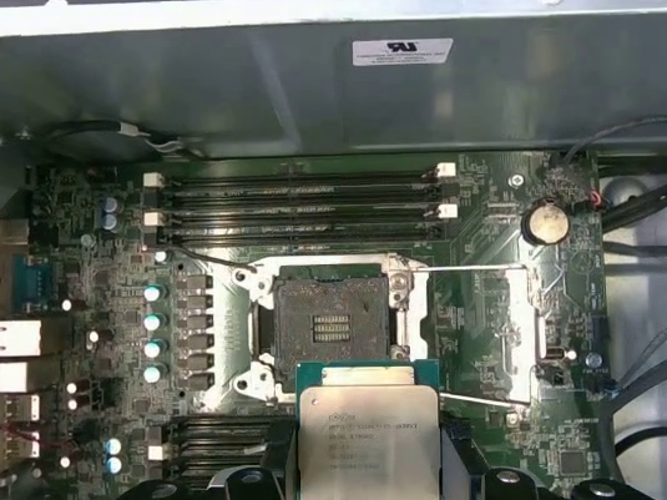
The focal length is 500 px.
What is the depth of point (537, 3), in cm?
11.4
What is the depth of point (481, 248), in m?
0.259
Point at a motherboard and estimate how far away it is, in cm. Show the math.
Pixel: (203, 277)
Opposite edges: (71, 345), (605, 320)
Span in the image = √((605 − 71)² + (345 − 320)²) = 535 px
True span ≈ 27.8 cm
Distance = focal length × true span ÷ span in the image = 500 × 27.8 ÷ 535 = 26.0 cm
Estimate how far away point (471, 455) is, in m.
0.129
